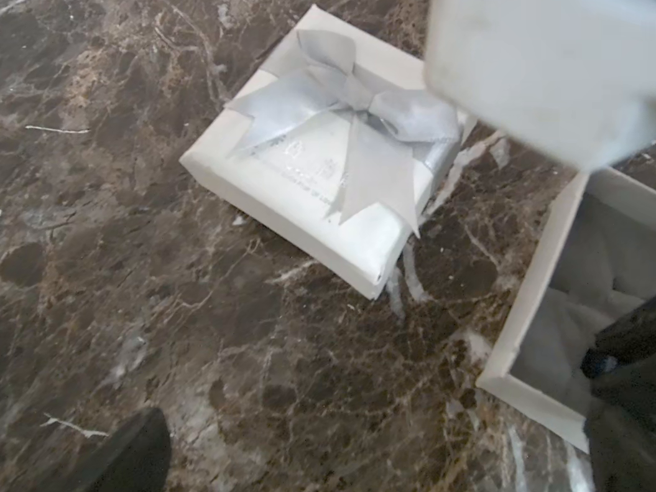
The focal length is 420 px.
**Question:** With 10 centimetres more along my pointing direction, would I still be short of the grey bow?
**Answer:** no

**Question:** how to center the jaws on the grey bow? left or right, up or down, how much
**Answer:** Jog 0.8 centimetres to the right and 4.5 centimetres up.

